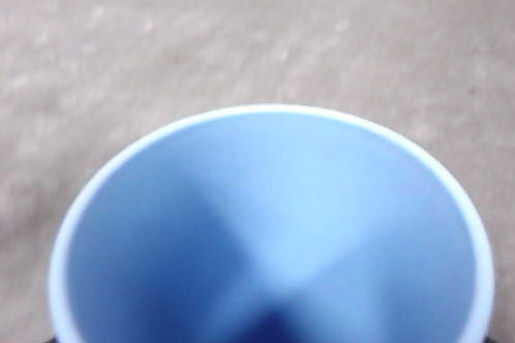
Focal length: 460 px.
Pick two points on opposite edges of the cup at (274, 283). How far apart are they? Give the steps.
Real span ≈ 7.2 cm
Edge pixels: (48, 283), (493, 283)
Span in the image = 493 - 48 = 445 px
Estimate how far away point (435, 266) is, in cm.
9.3
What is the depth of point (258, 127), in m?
0.110
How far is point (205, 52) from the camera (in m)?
0.384
